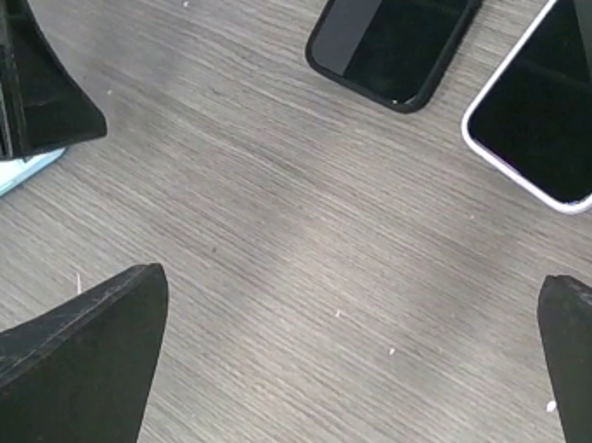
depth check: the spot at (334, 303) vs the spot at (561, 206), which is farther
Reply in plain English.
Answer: The more distant is the spot at (334, 303).
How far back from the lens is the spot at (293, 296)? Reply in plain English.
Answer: About 0.364 m from the camera.
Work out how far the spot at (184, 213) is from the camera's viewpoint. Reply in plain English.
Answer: The spot at (184, 213) sits about 0.399 m away.
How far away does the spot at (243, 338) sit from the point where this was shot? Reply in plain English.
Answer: Maybe 0.375 m.
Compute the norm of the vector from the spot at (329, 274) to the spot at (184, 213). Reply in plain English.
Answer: The distance is about 0.097 m.
